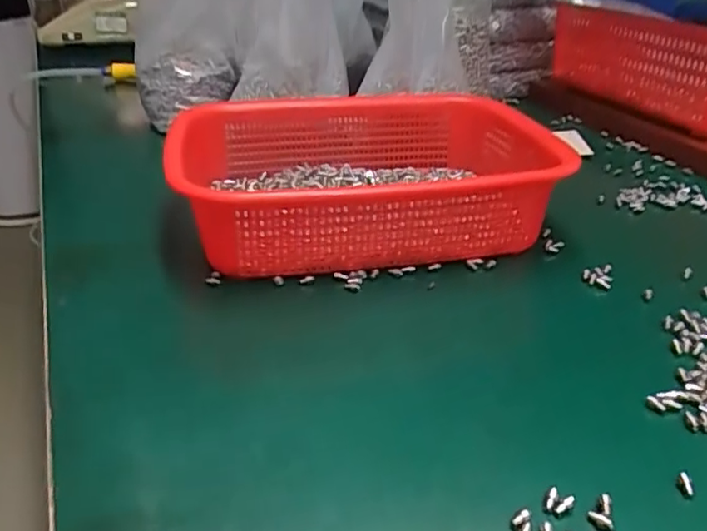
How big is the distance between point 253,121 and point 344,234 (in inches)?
7.25

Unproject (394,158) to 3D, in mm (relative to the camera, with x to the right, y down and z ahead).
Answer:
(39, -102, 578)

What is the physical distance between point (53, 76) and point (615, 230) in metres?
0.902

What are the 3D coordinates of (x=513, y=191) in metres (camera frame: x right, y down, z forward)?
(0.107, -0.049, 0.403)

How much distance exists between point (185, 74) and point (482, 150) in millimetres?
352

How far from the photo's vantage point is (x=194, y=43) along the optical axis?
702 mm

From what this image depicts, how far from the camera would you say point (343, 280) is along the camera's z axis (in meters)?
0.416

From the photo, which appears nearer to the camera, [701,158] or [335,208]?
[335,208]

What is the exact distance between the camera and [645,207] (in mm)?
525

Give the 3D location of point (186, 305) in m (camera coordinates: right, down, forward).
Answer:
(-0.112, 0.027, 0.405)

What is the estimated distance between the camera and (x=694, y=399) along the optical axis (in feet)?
1.023

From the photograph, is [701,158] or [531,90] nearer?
[701,158]

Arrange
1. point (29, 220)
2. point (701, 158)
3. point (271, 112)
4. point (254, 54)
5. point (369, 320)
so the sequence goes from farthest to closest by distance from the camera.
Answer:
point (29, 220)
point (254, 54)
point (701, 158)
point (271, 112)
point (369, 320)

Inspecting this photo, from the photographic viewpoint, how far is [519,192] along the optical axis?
1.330 feet

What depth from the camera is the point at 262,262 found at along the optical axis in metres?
0.402

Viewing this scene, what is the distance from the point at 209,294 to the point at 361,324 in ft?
0.348

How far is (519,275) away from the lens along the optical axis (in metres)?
0.433

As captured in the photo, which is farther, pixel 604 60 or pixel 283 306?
pixel 604 60

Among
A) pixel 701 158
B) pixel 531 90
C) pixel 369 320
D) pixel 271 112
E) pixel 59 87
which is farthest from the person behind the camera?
pixel 59 87

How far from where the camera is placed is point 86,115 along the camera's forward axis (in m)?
1.004

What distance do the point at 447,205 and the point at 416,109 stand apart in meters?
0.193

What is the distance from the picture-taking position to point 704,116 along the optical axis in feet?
1.948

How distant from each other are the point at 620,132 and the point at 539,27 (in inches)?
7.73
